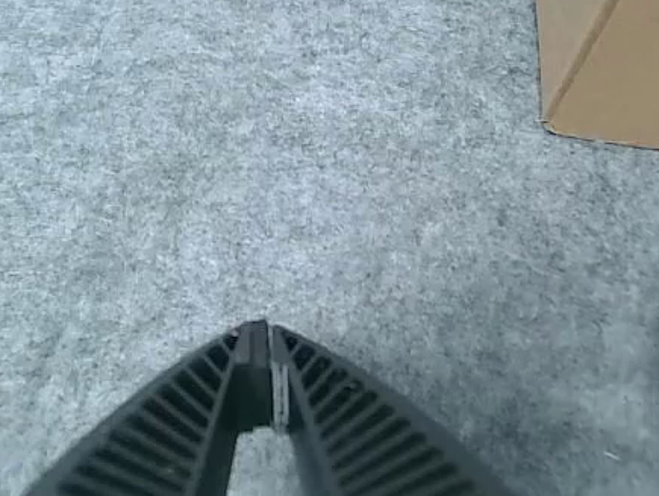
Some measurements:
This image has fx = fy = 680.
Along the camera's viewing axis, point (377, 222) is 0.20 m out.
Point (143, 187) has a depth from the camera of 0.20 m.
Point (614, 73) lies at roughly 0.20 m from the camera.
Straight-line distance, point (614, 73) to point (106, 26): 0.16 m.
